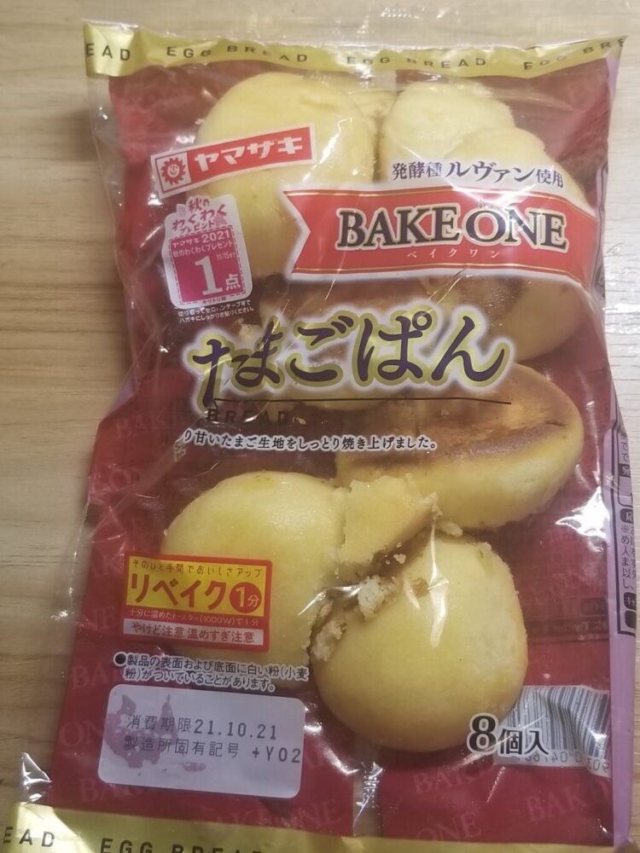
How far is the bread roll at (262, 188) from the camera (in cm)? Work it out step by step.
Edges: (278, 71), (278, 274)
Real span ≈ 6.8 cm
Apparent span = 274 - 71 = 203 px
Focal length ≈ 640 px
Distance = focal length × real span / apparent span = 640 × 6.8 / 203 = 21.4 cm
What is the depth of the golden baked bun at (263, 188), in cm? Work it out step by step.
Edges: (374, 118), (246, 249)
Real span ≈ 6.2 cm
Apparent span = √((374 - 246)² + (249 - 118)²) = 183 px
Distance = focal length × real span / apparent span = 640 × 6.2 / 183 = 21.7 cm
